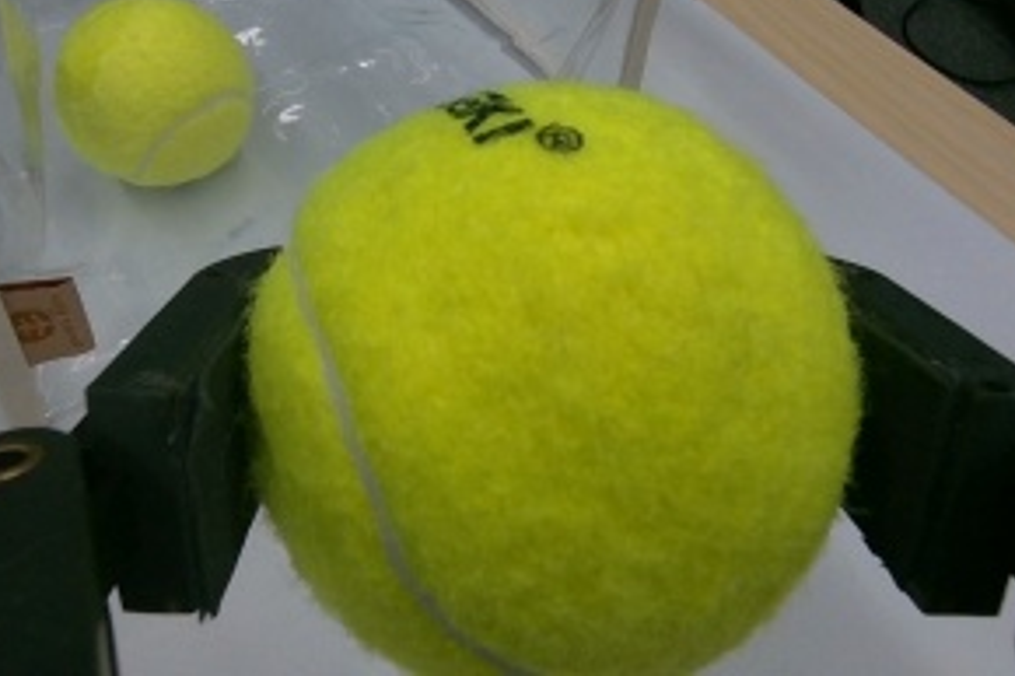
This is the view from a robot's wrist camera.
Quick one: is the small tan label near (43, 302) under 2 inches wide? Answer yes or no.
Yes
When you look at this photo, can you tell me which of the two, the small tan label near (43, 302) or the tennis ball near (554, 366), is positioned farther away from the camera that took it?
small tan label
